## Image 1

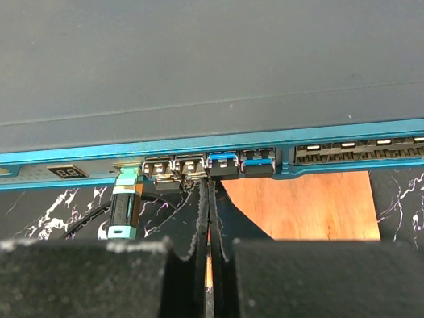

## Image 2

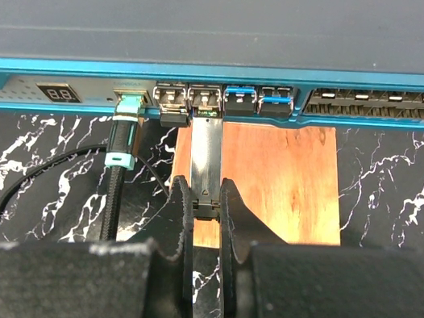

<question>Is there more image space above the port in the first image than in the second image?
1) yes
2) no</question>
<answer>1</answer>
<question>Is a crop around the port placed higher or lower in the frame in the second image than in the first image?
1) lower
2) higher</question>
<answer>2</answer>
